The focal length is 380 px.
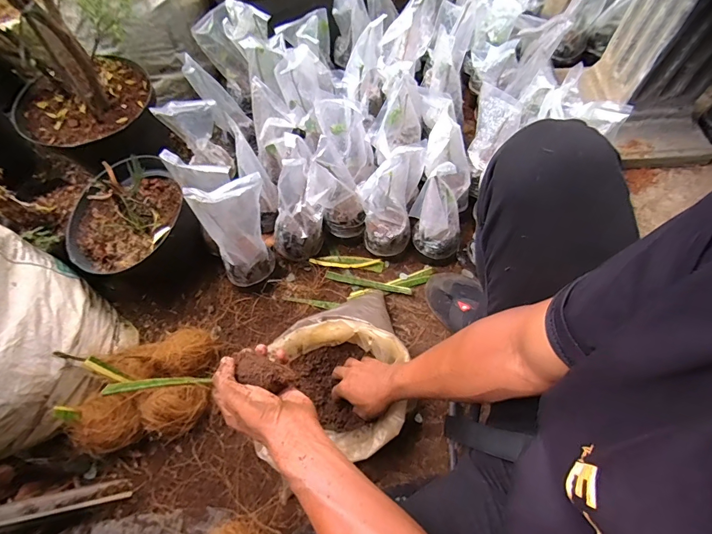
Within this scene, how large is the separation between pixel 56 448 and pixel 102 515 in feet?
0.57

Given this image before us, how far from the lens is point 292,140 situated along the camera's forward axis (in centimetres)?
62.9

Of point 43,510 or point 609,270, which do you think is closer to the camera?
point 609,270

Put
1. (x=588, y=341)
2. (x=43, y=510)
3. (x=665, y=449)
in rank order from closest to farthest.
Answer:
(x=665, y=449), (x=588, y=341), (x=43, y=510)

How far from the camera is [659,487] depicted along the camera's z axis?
191 mm

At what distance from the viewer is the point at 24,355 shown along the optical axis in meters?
0.59

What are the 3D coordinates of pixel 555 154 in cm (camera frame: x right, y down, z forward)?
(16.6, -9.3, 30.2)

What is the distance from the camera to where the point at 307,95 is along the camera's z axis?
0.73 m

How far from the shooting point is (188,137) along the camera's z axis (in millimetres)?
752

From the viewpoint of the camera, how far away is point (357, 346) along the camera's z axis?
653 mm

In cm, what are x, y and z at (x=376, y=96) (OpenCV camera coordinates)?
(4.7, -38.2, 83.7)

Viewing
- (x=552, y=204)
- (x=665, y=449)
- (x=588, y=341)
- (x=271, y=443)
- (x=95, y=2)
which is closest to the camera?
(x=665, y=449)

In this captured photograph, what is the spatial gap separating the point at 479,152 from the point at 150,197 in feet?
2.17

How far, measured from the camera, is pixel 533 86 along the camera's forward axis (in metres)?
0.69

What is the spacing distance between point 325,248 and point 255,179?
0.809 ft

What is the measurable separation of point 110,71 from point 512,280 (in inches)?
39.69

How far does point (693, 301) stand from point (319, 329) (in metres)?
0.51

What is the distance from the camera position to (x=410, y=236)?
74.4cm

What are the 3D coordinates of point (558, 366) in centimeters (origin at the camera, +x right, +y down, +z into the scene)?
(16.3, 8.0, 29.4)

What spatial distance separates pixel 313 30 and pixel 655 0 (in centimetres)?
65.3

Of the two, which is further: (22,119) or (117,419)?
(22,119)

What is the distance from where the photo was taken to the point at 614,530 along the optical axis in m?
0.20

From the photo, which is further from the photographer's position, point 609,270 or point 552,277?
point 552,277
